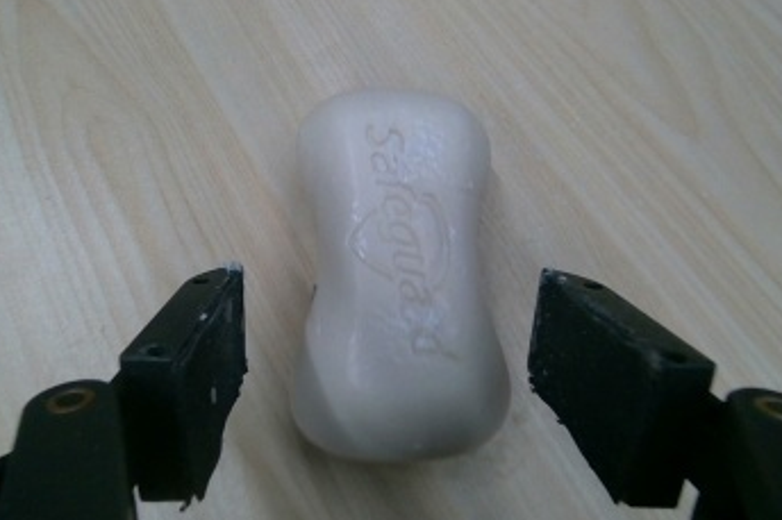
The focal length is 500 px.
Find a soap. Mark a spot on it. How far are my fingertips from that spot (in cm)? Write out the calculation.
Where the fingertips would meet: at (379, 291), depth: about 11.2 cm
Soap: at (398, 398), depth: about 10.6 cm
Ahead = object depth - fingertip depth = 10.6 - 11.2 = -0.6 cm
Right of the fingertips: about 0.4 cm
Down from the fingertips: about 2.3 cm
Total distance = sqrt(ahead^2 + right^2 + down^2) = sqrt((-0.6)^2 + 0.4^2 + 2.3^2) = 2.4 cm
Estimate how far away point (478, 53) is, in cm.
16.3
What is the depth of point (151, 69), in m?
0.154
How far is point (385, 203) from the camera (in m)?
0.116
